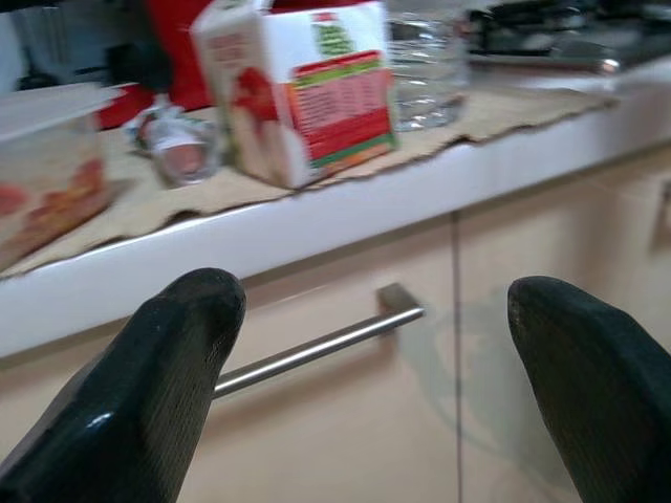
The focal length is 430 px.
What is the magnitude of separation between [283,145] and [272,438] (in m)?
0.191

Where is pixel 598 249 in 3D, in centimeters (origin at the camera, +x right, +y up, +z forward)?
(19.7, 0.1, 32.5)

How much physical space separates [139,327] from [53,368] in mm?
170

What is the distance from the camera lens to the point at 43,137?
174 millimetres

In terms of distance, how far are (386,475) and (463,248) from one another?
202 mm

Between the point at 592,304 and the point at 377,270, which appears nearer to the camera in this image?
the point at 592,304

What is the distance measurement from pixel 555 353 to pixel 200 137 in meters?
0.200

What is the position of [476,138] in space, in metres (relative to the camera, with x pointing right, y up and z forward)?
(0.072, 0.059, 0.225)

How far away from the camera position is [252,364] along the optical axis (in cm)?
22.9

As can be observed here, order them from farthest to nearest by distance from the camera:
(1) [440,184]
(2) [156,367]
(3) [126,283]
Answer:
1. (1) [440,184]
2. (3) [126,283]
3. (2) [156,367]

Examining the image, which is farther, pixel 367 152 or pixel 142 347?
pixel 367 152

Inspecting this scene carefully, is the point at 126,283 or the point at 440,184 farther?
the point at 440,184

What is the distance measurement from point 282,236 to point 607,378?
0.155 m

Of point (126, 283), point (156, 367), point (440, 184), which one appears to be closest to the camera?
point (156, 367)

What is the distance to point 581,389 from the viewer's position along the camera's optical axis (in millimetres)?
72

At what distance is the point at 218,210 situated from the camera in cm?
19.1

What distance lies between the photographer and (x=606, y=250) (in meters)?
0.329

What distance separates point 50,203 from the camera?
0.188 metres

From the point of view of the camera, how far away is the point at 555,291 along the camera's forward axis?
0.086m

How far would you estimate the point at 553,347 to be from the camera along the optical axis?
0.081 meters

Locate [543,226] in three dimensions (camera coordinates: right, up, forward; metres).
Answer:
(0.139, 0.017, 0.292)

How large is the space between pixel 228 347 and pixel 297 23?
134 mm

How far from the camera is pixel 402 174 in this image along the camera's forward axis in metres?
0.215
